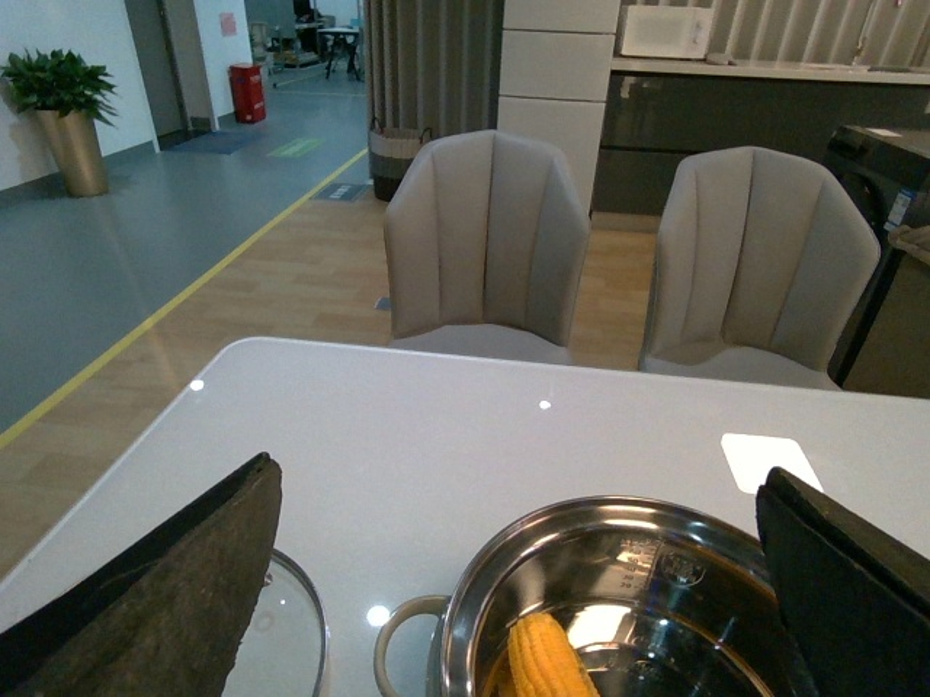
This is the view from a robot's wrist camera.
Aiming the end effector at the corn at 547,668 requires, in the camera image, a move down.
Aiming the end effector at the pot at 657,588 requires, in the camera image, a move down.
Centering the tool tip on the pot at 657,588 calls for a sideways translation of 12.1cm to the right.
